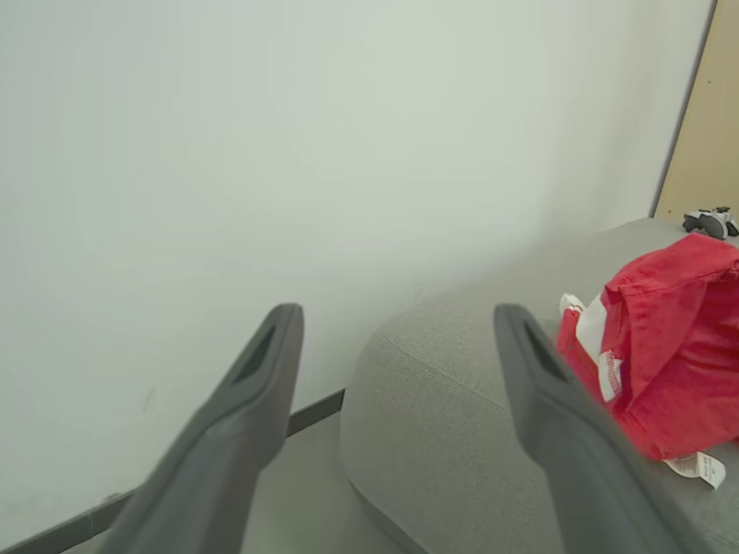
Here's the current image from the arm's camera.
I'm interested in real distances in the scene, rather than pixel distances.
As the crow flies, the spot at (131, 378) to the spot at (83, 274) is 16.8cm.
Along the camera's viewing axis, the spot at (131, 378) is 69.2cm out.
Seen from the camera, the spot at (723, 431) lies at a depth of 37.9cm.
